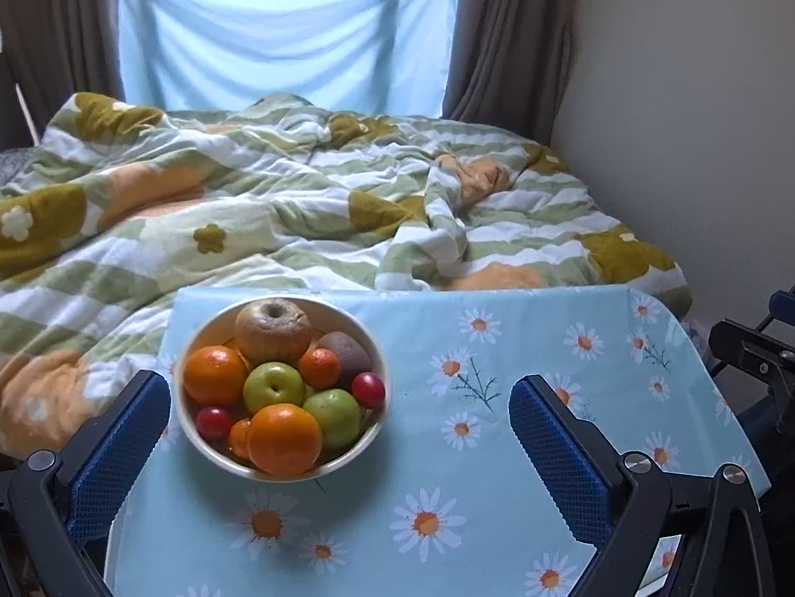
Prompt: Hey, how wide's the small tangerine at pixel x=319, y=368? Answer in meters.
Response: Around 0.036 meters across.

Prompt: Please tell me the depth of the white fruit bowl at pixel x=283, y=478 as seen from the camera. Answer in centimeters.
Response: It's 27.4 centimeters away.

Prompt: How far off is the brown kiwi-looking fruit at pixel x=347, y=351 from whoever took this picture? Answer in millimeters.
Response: Approximately 365 millimeters.

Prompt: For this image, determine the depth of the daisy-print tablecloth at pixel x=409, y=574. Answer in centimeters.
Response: It's roughly 24.6 centimeters from the lens.

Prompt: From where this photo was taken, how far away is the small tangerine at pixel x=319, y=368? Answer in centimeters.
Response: 33.4 centimeters or so.

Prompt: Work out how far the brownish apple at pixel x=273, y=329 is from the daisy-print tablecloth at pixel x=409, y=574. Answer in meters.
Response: Straight line: 0.243 meters.

